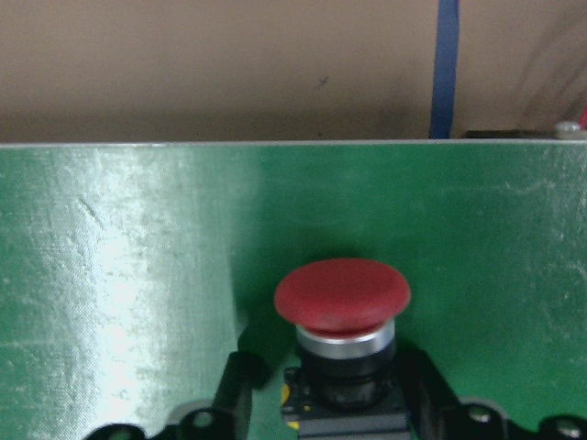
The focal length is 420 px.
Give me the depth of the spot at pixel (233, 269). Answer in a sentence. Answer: The estimated depth of the spot at pixel (233, 269) from the camera is 5.8 inches.
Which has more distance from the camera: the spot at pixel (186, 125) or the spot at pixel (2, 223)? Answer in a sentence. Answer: From the camera's viewpoint, the farther of the spot at pixel (2, 223) and the spot at pixel (186, 125) is the spot at pixel (186, 125).
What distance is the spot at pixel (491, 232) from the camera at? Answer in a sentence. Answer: The spot at pixel (491, 232) appears at a camera distance of 5.5 inches.
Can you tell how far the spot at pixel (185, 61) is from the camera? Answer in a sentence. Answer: The camera's distance to the spot at pixel (185, 61) comes out to 7.8 inches.
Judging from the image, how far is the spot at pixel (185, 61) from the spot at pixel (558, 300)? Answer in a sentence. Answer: The spot at pixel (185, 61) and the spot at pixel (558, 300) are 7.2 inches apart.
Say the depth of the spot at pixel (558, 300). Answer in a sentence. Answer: The range from the camera to the spot at pixel (558, 300) is 5.7 inches.
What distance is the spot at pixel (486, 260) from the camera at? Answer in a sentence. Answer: The depth of the spot at pixel (486, 260) is 5.6 inches.
